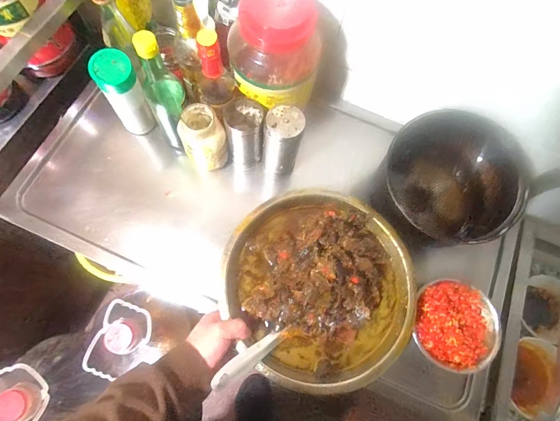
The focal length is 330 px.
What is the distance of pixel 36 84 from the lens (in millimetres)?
658

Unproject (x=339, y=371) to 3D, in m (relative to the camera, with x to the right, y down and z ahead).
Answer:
(0.090, 0.243, 0.505)

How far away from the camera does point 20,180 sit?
0.61 meters

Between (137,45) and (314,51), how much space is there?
25.0 cm

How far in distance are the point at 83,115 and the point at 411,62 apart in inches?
33.73

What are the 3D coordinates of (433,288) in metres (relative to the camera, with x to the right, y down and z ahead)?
(0.263, 0.134, 0.574)

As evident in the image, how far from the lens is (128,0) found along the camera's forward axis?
565 millimetres

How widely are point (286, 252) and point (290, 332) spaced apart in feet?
0.40

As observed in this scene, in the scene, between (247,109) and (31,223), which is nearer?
(247,109)

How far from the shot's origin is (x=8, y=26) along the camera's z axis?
533 mm

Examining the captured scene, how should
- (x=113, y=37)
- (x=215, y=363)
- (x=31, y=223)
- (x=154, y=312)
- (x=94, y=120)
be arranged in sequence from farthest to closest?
(x=154, y=312)
(x=94, y=120)
(x=31, y=223)
(x=113, y=37)
(x=215, y=363)

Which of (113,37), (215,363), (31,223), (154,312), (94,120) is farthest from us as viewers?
(154,312)

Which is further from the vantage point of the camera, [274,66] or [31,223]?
[31,223]

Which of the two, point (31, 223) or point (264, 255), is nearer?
point (264, 255)

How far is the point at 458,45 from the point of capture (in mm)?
886

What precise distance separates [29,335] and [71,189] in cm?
52.9

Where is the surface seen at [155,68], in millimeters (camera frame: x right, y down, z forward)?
(-179, -204, 481)

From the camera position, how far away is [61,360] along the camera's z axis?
871 mm

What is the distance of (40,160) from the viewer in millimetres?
621

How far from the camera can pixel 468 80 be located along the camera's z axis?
2.924ft

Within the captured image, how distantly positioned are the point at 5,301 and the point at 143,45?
28.51 inches

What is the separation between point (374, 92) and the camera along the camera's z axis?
1.03 meters

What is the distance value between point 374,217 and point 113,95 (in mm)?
480
